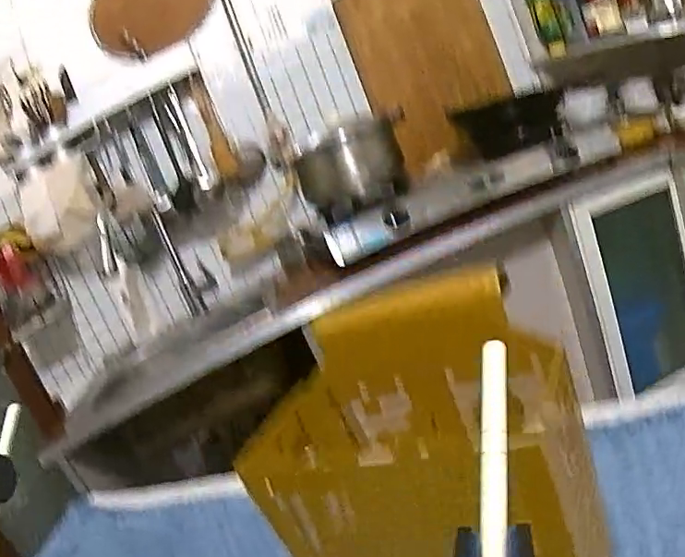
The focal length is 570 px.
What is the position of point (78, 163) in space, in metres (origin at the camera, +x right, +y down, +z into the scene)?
(-0.702, -0.321, 1.363)

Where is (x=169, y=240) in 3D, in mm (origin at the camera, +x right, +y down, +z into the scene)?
(-456, -111, 1448)

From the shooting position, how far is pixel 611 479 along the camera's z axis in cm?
31.0

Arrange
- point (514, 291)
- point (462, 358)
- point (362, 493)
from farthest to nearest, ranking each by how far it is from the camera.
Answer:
1. point (514, 291)
2. point (462, 358)
3. point (362, 493)

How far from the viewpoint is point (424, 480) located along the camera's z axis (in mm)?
207

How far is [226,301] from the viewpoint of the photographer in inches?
58.66

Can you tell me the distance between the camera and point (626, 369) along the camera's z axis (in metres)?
1.220

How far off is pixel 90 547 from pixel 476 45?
5.238ft

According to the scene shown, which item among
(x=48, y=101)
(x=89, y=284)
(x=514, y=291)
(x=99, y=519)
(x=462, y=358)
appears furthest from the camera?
(x=89, y=284)

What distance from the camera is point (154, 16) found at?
1.446 metres

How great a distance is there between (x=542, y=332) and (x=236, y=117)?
39.19 inches

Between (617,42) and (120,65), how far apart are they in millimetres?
1375

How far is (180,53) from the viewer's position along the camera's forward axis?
4.845ft

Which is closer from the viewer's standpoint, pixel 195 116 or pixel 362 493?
pixel 362 493

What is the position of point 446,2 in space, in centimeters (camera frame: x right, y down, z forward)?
(25.8, -84.8, 157.0)

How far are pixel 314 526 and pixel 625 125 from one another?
138.0cm

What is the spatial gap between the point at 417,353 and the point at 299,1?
1521 mm

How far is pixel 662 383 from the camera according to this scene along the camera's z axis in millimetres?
1256

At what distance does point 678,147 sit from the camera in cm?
113.5

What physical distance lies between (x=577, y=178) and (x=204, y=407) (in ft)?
3.043

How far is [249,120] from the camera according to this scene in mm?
1542

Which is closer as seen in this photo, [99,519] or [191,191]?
[99,519]
